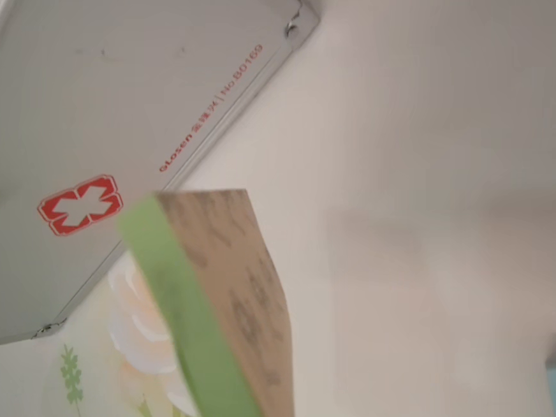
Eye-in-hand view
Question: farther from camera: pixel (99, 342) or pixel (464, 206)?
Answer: pixel (99, 342)

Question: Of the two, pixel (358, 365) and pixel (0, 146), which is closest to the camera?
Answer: pixel (0, 146)

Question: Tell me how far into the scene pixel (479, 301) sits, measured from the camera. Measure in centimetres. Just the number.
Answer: 15.8

